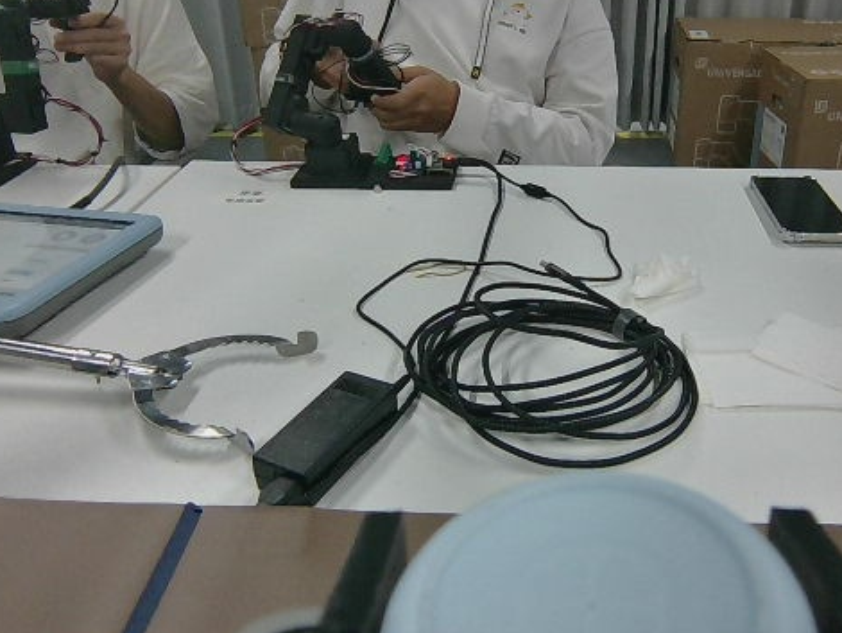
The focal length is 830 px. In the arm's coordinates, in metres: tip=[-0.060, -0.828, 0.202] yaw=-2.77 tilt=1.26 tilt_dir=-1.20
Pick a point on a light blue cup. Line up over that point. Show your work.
Light blue cup: pixel (577, 574)
Spot straight below the gripper: (585, 554)
Gap right in the picture ≈ -0.002 m
Gap up in the picture ≈ -0.016 m
Picture right, in the arm's axes = (cos(yaw), sin(yaw)) = (cos(-2.77), sin(-2.77)) = (-0.932, -0.363)
Picture up, in the arm's axes = (-sin(yaw), cos(yaw)) = (0.363, -0.932)
Move = gap right × picture right + gap up × picture up = -0.002 × (-0.932, -0.363) + (-0.016) × (0.363, -0.932) = (-0.004, 0.016) m
New position = tip + move = (-0.060, -0.828) + (-0.004, 0.016) = (-0.064, -0.812) m
Length of the move = √((-0.004)² + 0.016²) = 0.016 m
Lined up to begin with (within 0.02 m)? 0.016 < 0.02, so yes
